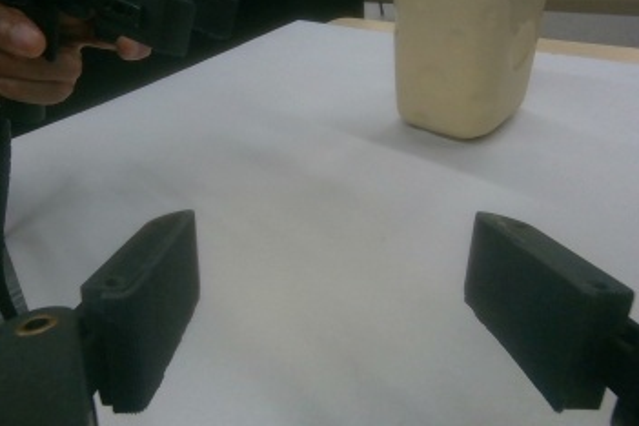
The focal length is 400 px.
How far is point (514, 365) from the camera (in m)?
0.173
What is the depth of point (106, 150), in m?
0.399
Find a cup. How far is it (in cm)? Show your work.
Position in the image: (463, 59)
Opposite edges: (395, 64), (532, 64)
Apparent size = 532 - 395 = 137 px
True size ≈ 9.9 cm
Depth = focal length × true size / apparent size = 400 × 9.9 / 137 = 28.9 cm
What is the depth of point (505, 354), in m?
0.177
